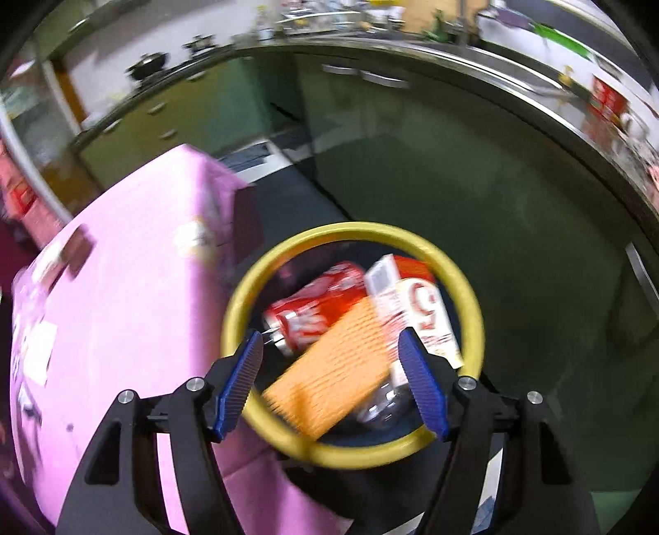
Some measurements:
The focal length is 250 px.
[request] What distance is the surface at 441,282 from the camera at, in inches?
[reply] 9.3 inches.
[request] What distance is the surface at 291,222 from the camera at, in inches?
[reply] 48.4 inches.
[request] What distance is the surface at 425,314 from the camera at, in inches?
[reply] 8.1 inches.
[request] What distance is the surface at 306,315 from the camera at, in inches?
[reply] 9.4 inches.
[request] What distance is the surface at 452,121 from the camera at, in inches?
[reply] 14.1 inches.
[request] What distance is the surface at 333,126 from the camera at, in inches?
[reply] 30.4 inches.
